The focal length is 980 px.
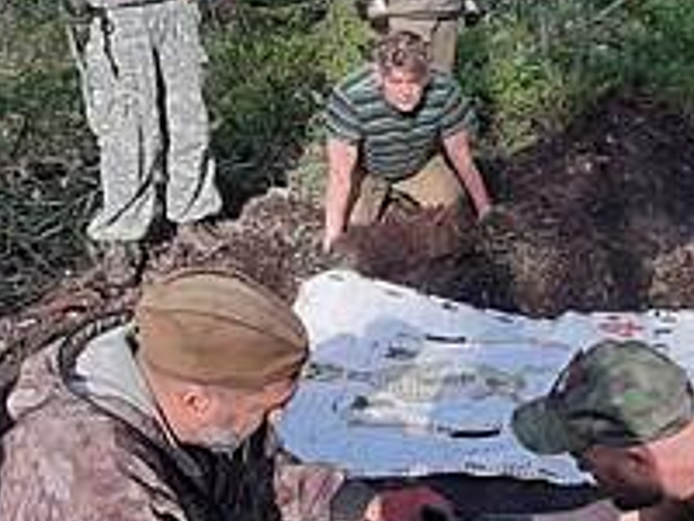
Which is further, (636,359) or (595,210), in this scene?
(595,210)

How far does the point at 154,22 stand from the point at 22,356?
1.38 m

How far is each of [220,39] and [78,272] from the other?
3.39 meters

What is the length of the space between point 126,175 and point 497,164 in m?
1.89

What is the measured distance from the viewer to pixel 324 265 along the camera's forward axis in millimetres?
4484

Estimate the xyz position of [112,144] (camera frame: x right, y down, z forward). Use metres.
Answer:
(-0.89, -0.46, 4.38)

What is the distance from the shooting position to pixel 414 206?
4616 mm

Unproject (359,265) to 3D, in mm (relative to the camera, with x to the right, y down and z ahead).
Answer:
(82, 27, 4458)

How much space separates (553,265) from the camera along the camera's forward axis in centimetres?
426

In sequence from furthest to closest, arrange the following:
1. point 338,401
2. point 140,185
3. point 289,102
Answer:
point 289,102
point 140,185
point 338,401

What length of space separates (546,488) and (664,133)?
285 cm

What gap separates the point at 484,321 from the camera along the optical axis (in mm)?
3915

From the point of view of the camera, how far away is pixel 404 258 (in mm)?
4459

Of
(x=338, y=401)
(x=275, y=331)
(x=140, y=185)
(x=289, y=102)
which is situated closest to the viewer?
(x=275, y=331)

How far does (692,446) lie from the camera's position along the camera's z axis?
67.1 inches

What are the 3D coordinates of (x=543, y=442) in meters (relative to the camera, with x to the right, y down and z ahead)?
(0.38, 0.35, 1.84)

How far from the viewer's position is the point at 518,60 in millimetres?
6045

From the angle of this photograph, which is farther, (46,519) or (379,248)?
(379,248)

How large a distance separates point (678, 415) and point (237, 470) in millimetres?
906

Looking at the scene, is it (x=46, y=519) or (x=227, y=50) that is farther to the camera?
(x=227, y=50)

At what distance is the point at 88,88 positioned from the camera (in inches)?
171

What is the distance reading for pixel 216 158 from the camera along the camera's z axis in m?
5.66

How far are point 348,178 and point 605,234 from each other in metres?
1.19
